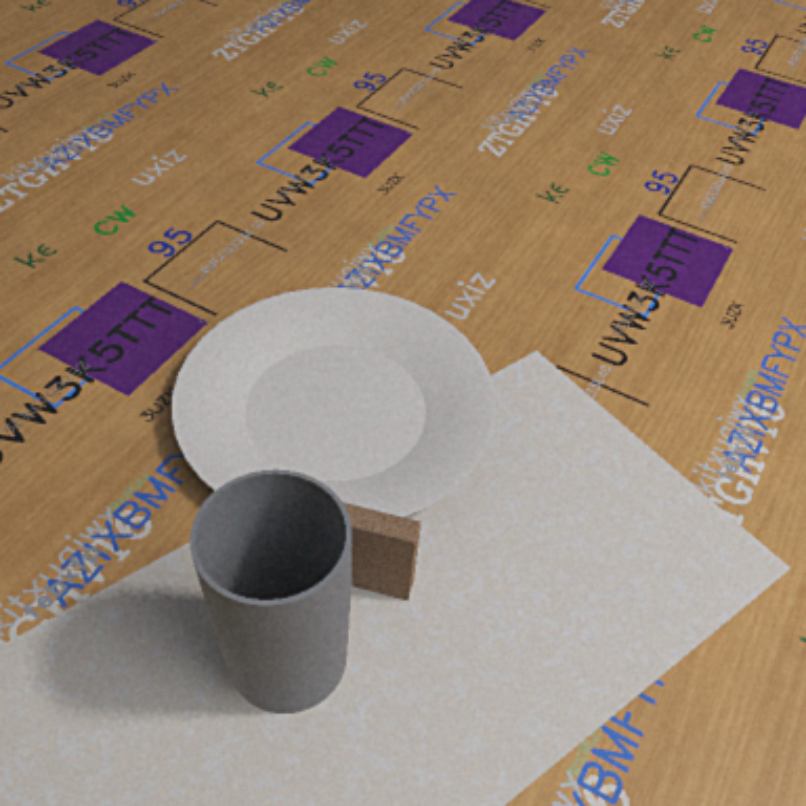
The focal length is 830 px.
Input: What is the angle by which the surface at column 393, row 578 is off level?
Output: 90 degrees
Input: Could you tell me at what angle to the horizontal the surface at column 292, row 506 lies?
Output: 90 degrees
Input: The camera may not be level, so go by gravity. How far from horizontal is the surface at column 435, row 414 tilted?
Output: 20 degrees
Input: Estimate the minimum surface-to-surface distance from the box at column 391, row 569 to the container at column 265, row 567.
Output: 0.7 inches
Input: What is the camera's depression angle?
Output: 48 degrees
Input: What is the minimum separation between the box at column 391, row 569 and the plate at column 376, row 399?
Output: 0.4 inches
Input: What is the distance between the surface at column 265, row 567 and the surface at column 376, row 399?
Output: 6.7 inches
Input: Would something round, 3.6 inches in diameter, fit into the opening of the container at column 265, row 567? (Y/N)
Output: N
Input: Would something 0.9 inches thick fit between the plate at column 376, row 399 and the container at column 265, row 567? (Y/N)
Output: Y
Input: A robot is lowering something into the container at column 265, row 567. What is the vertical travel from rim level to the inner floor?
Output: 4.5 inches
